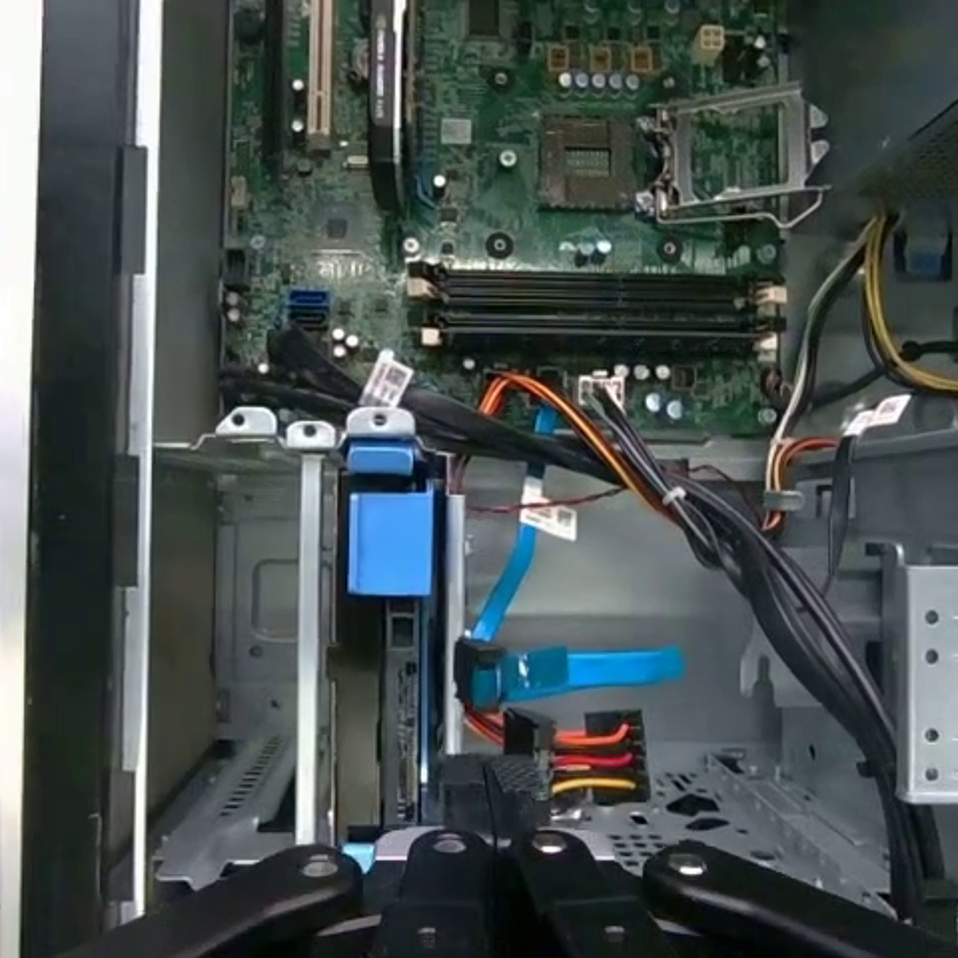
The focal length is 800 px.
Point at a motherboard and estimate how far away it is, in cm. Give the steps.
Position in the image: (450, 200)
Edges: (229, 211), (778, 219)
Span in pixels = √((778 - 229)² + (219 - 211)²) = 549 px
Actual span ≈ 23.9 cm
Depth = focal length · actual span / span in pixels = 800 · 23.9 / 549 = 34.8 cm
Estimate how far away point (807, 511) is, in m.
0.319
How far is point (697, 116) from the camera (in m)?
0.347
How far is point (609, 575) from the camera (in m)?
0.360
